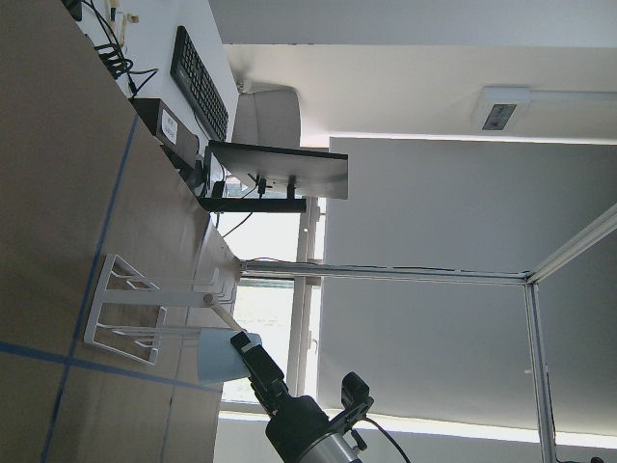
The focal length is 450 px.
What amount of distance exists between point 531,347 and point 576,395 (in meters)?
1.422

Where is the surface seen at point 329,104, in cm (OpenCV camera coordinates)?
(11.9, -76.4, 264.6)

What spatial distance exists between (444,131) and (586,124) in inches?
31.74

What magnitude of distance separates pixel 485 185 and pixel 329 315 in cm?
126.0

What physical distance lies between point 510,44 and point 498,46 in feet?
0.171

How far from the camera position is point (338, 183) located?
1.209 m

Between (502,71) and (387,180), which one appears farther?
(387,180)

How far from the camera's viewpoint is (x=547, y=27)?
2145 mm

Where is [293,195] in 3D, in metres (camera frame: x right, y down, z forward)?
(-0.043, -0.108, 1.247)

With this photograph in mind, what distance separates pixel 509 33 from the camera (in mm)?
2151

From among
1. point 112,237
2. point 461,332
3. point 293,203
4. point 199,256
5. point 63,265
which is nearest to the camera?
point 63,265

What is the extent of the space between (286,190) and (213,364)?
807 millimetres

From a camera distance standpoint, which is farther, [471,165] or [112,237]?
[471,165]

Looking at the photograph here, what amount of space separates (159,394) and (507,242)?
2.334 meters

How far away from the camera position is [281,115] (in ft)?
8.342

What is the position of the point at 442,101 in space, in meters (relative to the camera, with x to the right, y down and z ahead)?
(0.760, -0.757, 2.564)

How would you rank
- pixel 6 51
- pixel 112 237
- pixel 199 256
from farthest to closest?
pixel 199 256 → pixel 112 237 → pixel 6 51

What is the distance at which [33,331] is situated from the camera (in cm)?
51.9

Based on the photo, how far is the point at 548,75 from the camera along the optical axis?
7.603 ft

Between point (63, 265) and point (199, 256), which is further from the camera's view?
point (199, 256)

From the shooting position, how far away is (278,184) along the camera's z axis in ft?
4.186

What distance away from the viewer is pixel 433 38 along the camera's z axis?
2171 mm

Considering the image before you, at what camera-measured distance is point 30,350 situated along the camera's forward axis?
0.516 m
